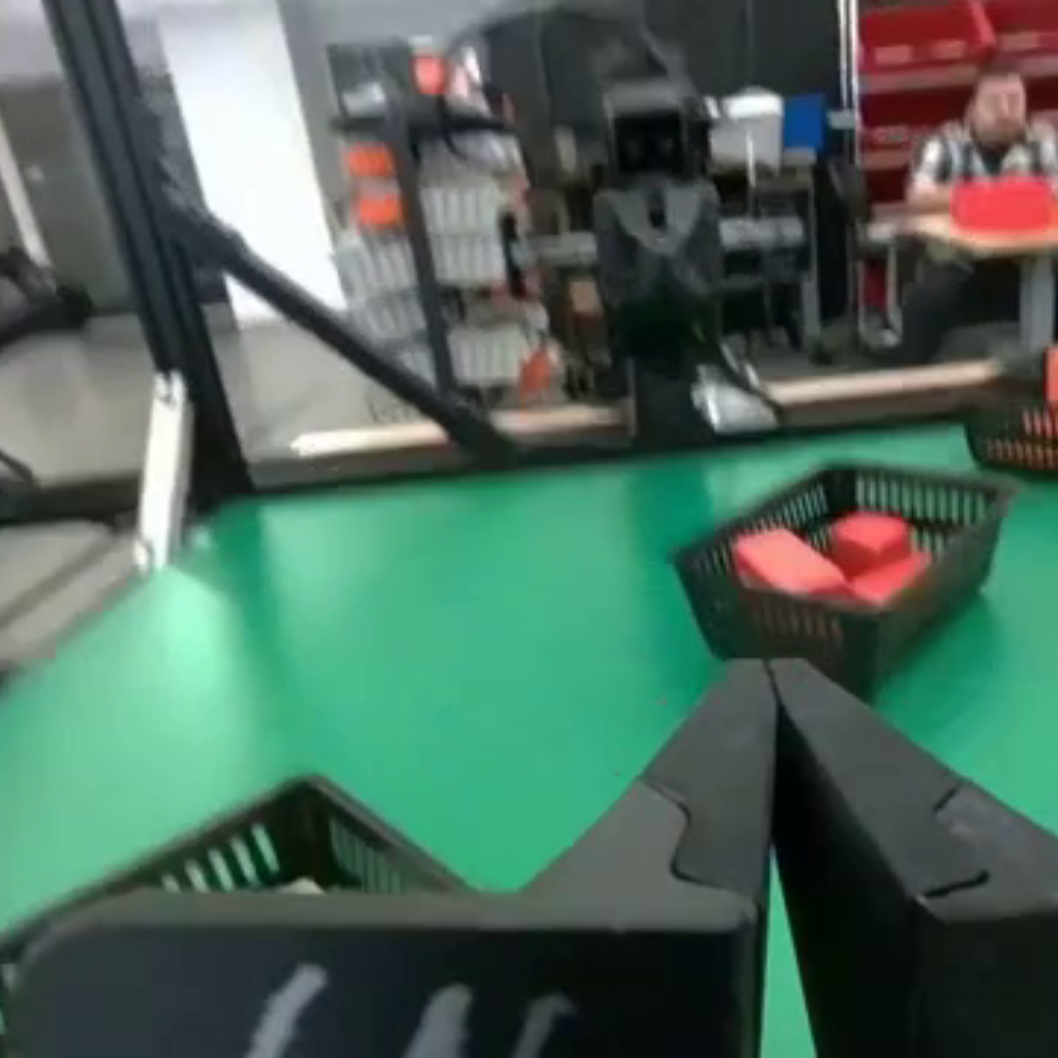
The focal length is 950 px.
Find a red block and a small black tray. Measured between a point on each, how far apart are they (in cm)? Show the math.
Red block: at (780, 568), depth ~ 42.5 cm
Small black tray: at (847, 636), depth ~ 38.7 cm
Difference in the image plane ~ 3.5 cm
Depth difference = 42.5 - 38.7 = 3.8 cm
Total distance = sqrt(difference in the image plane**2 + depth difference**2) = sqrt(3.5**2 + 3.8**2) = 5.2 cm
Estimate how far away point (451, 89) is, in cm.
282.9
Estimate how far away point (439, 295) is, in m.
2.744
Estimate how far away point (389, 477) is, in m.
0.747
